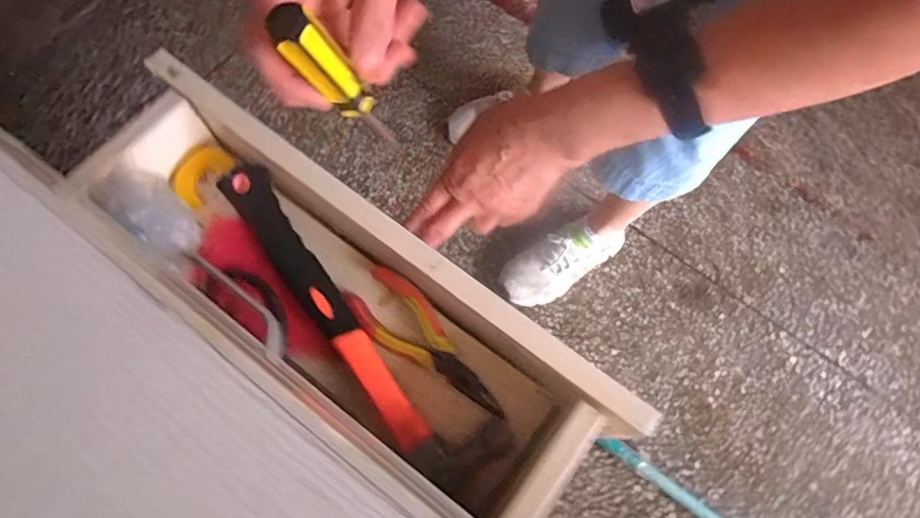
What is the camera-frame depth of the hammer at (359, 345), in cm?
42.8
